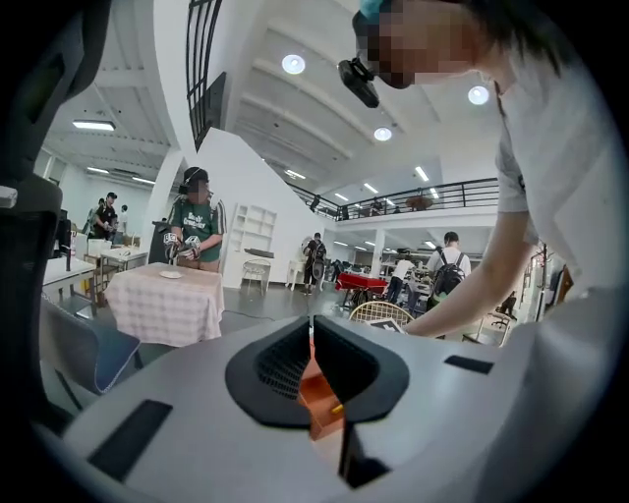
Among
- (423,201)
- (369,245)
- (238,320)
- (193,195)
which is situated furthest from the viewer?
(369,245)

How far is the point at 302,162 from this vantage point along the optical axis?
19.920 feet

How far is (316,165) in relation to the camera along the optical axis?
6.174m

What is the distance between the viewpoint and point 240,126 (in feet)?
14.803

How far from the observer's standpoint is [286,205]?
4027mm

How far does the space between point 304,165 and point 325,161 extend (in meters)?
0.992

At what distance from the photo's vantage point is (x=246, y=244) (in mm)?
3437

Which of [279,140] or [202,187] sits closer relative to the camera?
[202,187]

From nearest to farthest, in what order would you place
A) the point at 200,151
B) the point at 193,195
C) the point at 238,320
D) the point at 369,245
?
the point at 193,195
the point at 238,320
the point at 200,151
the point at 369,245

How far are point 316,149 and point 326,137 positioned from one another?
2.439 ft

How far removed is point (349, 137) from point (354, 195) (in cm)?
255.0

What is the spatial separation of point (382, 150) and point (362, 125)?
1162 millimetres

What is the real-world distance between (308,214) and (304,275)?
1.855 m

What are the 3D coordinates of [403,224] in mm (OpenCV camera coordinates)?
(2760, -745, 4129)

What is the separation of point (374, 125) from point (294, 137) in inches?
119.71

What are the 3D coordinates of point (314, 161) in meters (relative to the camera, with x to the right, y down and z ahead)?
(0.008, -3.873, 6.023)

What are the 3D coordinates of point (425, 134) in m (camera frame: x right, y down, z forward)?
(3.467, -3.581, 3.264)

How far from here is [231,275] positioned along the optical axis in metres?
2.832

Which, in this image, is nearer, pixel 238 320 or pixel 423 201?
pixel 238 320

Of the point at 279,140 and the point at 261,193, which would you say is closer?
the point at 261,193

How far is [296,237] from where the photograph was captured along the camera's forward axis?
426.0cm

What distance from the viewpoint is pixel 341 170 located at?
5950 mm

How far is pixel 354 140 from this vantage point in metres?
4.838
